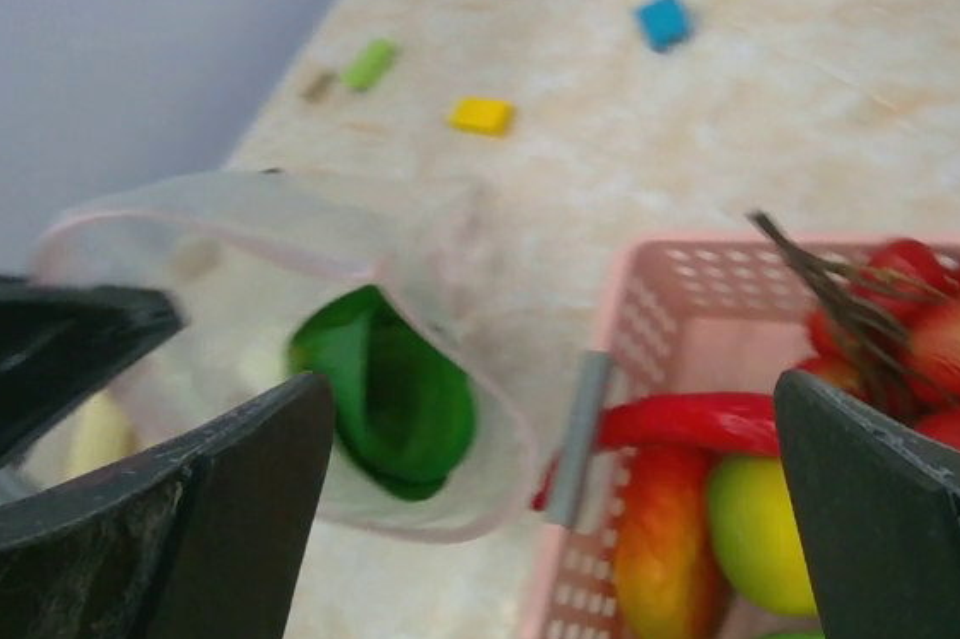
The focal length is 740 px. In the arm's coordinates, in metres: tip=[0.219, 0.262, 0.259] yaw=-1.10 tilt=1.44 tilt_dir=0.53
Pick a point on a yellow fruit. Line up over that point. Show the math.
Yellow fruit: at (750, 510)
Spot straight below the gripper: (743, 563)
Gap right in the image: about 0.006 m
Gap up in the image: about 0.019 m
Image right, in the arm's axes = (cos(yaw), sin(yaw)) = (cos(-1.10), sin(-1.10)) = (0.454, -0.891)
Image up, in the arm's axes = (-sin(yaw), cos(yaw)) = (0.891, 0.454)
Move = gap right * image right + gap up * image up = 0.006 * (0.454, -0.891) + 0.019 * (0.891, 0.454) = (0.020, 0.003) m
New position = tip + move = (0.219, 0.262) + (0.020, 0.003) = (0.239, 0.265) m
Distance to move = sqrt(0.020^2 + 0.003^2) = 0.02022 m
Lined up before moving (within 0.02 m)? 0.02022 >= 0.02, so no
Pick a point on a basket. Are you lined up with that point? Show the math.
Basket: at (706, 303)
Spot straight below the gripper: (743, 563)
Gap right in the image: about -0.011 m
Gap up in the image: about 0.144 m
Image right, in the arm's axes = (cos(yaw), sin(yaw)) = (cos(-1.10), sin(-1.10)) = (0.454, -0.891)
Image up, in the arm's axes = (-sin(yaw), cos(yaw)) = (0.891, 0.454)
Move = gap right * image right + gap up * image up = -0.011 * (0.454, -0.891) + 0.144 * (0.891, 0.454) = (0.123, 0.075) m
New position = tip + move = (0.219, 0.262) + (0.123, 0.075) = (0.342, 0.337) m
Distance to move = sqrt(0.123^2 + 0.075^2) = 0.144 m
Lined up (within 0.02 m)? 0.144 >= 0.02, so no
